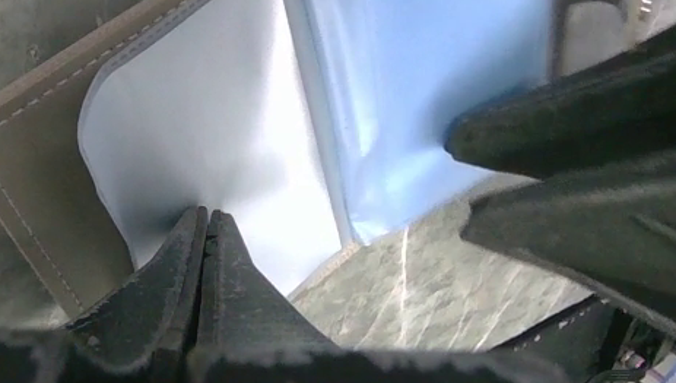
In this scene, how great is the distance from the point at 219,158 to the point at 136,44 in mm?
33

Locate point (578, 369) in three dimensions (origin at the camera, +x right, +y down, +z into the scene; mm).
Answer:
(133, 99, 387)

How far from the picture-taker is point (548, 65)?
19.5 cm

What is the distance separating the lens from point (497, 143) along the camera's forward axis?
0.181 meters

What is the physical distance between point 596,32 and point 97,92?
0.180 metres

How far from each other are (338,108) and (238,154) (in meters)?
0.028

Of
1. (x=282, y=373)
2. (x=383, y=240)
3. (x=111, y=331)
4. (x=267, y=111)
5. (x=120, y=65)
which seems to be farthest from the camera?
(x=383, y=240)

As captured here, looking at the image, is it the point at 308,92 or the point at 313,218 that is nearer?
the point at 308,92

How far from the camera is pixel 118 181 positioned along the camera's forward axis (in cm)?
12.3

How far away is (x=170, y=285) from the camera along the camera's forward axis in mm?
94

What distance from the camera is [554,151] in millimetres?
184

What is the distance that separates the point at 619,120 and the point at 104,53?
5.18 inches

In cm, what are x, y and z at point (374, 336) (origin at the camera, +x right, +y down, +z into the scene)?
(1.2, 5.1, 23.3)

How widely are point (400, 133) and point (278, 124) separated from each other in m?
0.038

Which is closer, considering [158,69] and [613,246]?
[158,69]

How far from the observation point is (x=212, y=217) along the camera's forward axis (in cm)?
13.6

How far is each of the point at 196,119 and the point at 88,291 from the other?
48 millimetres

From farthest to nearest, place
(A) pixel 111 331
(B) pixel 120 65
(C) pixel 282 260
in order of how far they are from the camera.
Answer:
1. (C) pixel 282 260
2. (B) pixel 120 65
3. (A) pixel 111 331

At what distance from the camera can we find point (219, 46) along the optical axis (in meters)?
0.128

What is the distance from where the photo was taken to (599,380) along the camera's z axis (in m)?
0.400

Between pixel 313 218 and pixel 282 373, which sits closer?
pixel 282 373

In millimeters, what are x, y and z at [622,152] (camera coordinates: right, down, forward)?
(75, -11, 183)

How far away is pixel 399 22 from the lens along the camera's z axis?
0.493ft
